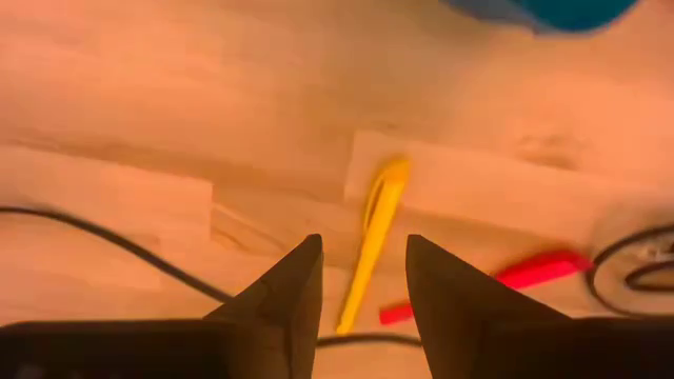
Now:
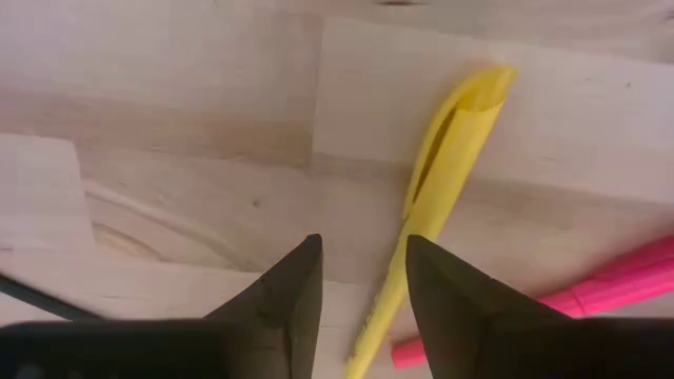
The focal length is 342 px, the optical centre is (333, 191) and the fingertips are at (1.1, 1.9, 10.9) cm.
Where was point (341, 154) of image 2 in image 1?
[358, 198]
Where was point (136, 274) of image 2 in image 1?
[229, 260]
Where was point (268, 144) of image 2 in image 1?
[319, 190]
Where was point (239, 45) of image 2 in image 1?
[309, 142]
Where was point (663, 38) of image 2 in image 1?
[521, 150]
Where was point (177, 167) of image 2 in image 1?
[267, 199]
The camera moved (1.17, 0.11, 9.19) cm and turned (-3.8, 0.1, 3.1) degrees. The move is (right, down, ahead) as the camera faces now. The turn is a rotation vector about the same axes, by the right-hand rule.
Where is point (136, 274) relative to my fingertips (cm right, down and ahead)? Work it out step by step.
Match in image 1: (229, 260)
Lens distortion: small
Without the rotation = (229, 260) rotated by (3.8, -0.1, -3.1) degrees = (233, 242)
Parallax in x = 233 − 136 = 97 px
Pixels from centre = 233 − 333 = -100 px
Depth = (focal length × move right − pixels from centre × move ahead) ÷ parallax = (342 × 1.17 − (-100) × 9.19) ÷ 97 = (400.14 − (-919)) ÷ 97 = 1319.14 ÷ 97 = 13.6 cm
Right of the camera = (x − centre x) × depth ÷ focal length = (136 − 333) × 13.6 ÷ 342 = -7.8 cm
Down from the camera = (y − centre y) × depth ÷ focal length = (274 − 191) × 13.6 ÷ 342 = 3.3 cm
From the fingertips = (right, down, depth) − fingertips = (-7.8, 3.3, 13.6) − (1.1, 1.9, 10.9) = (-8.9, 1.4, 2.7) cm
Would the fingertips close on that exact spot? no
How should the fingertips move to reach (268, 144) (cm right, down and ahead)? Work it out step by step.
Match in image 1: (319, 190)
Lens distortion: small
Without the rotation = (319, 190) rotated by (3.8, -0.1, -3.1) degrees = (318, 168)
Parallax in x = 318 − 268 = 50 px
Pixels from centre = 318 − 333 = -15 px
Depth = (focal length × move right − pixels from centre × move ahead) ÷ parallax = (342 × 1.17 − (-15) × 9.19) ÷ 50 = (400.14 − (-137.85)) ÷ 50 = 537.99 ÷ 50 = 10.8 cm
Right of the camera = (x − centre x) × depth ÷ focal length = (268 − 333) × 10.8 ÷ 342 = -2.1 cm
Down from the camera = (y − centre y) × depth ÷ focal length = (144 − 191) × 10.8 ÷ 342 = -1.5 cm
From the fingertips = (right, down, depth) − fingertips = (-2.1, -1.5, 10.8) − (1.1, 1.9, 10.9) = (-3.2, -3.4, -0.1) cm
Would the fingertips close on that exact spot? no
